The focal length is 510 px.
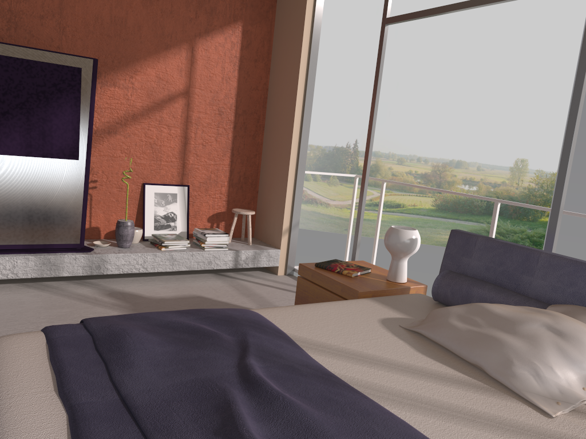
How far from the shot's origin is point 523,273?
2545 mm

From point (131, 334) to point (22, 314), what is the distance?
2.12 meters

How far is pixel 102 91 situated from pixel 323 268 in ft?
8.82

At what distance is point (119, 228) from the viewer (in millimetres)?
4443

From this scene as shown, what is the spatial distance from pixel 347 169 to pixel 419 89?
14.5ft

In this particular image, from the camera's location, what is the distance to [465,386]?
5.91 feet

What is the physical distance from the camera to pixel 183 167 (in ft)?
16.6

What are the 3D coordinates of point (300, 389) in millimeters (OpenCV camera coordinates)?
(22, 531, 1582)

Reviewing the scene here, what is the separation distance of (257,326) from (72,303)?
89.4 inches

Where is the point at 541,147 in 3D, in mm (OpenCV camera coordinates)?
(10113, -2944, 20640)

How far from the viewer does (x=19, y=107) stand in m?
3.84

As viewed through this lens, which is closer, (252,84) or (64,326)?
(64,326)

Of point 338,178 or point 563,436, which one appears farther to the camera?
point 338,178

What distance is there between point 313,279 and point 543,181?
20.4m

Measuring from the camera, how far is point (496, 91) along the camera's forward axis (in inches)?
810

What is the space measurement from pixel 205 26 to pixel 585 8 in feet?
66.5

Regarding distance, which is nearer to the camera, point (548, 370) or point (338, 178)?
point (548, 370)

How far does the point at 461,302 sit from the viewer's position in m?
2.60

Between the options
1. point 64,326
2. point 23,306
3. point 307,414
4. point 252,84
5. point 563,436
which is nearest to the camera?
point 307,414

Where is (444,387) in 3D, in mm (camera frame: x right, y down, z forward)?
(530, 588, 1769)

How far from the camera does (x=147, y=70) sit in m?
4.70

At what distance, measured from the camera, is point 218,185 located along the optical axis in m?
5.30

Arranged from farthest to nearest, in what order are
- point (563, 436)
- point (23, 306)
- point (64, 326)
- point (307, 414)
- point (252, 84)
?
point (252, 84) > point (23, 306) > point (64, 326) > point (563, 436) > point (307, 414)
